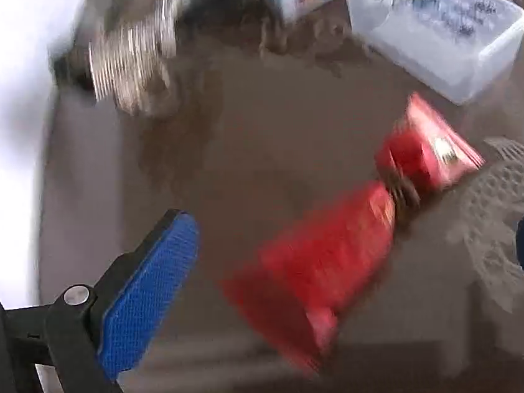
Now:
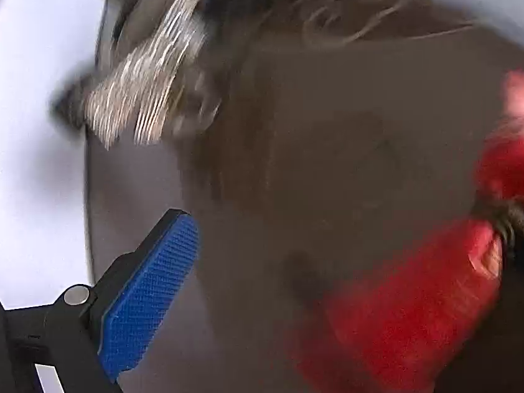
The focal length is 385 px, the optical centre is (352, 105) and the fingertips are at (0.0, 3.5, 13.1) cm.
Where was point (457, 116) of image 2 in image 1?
[368, 123]
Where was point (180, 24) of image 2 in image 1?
[166, 22]
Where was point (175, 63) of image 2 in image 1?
[157, 51]
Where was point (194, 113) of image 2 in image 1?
[161, 98]
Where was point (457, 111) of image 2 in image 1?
[369, 120]
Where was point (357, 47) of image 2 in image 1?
[301, 68]
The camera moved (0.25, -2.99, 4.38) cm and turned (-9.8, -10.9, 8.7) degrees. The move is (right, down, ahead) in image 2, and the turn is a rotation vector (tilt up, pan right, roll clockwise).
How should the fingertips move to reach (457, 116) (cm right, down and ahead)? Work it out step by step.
In image 1: (368, 123)
Lens distortion: small
Without the rotation = (368, 123) rotated by (9.8, 10.9, -8.7) degrees = (441, 48)
Shift in y = 48 - 116 = -68 px
Pixels from centre = 48 - 105 = -57 px
Depth = (focal length × move down - pixels from centre × move ahead) / shift = (385 × (-2.99) - (-57) × 4.38) / (-68) = (-1151.15 - (-249.66)) / (-68) = -901.49 / (-68) = 13.3 cm
Right of the camera = (x - centre x) × depth / focal length = (457 - 352) × 13.3 / 385 = 3.6 cm
Down from the camera = (y - centre y) × depth / focal length = (116 - 105) × 13.3 / 385 = 0.4 cm
Offset = (right, down, depth) - fingertips = (3.6, 0.4, 13.3) - (0.0, 3.5, 13.1) = (3.6, -3.1, 0.2) cm
If I closed now, would that point be between the fingertips? no
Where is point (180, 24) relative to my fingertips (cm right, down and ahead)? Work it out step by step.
In image 1: (166, 22)
Lens distortion: too large to triangulate
Depth by eye ≈ 14.5 cm
Right of the camera ≈ -7.1 cm
Down from the camera ≈ -3.3 cm
Offset = (right, down, depth) - fingertips = (-7.1, -3.3, 14.5) - (0.0, 3.5, 13.1) = (-7.1, -6.8, 1.4) cm
If I closed now, would that point be between the fingertips? no
